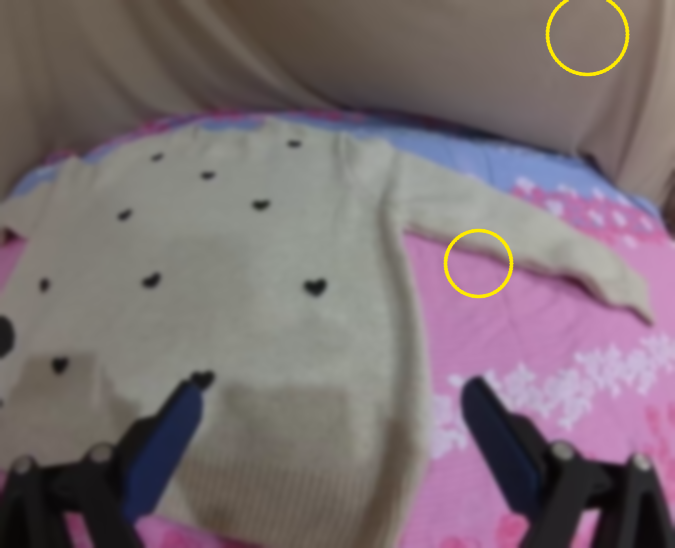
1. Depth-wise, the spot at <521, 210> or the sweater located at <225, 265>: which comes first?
The sweater located at <225, 265>
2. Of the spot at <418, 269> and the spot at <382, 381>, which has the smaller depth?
The spot at <382, 381>
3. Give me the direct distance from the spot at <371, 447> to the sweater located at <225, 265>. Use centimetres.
Roughly 21.7 cm
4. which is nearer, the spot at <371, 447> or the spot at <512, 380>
The spot at <371, 447>
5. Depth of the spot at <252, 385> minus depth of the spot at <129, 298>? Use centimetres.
Roughly -4.3 cm
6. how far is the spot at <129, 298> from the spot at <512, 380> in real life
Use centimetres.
Roughly 37.4 cm
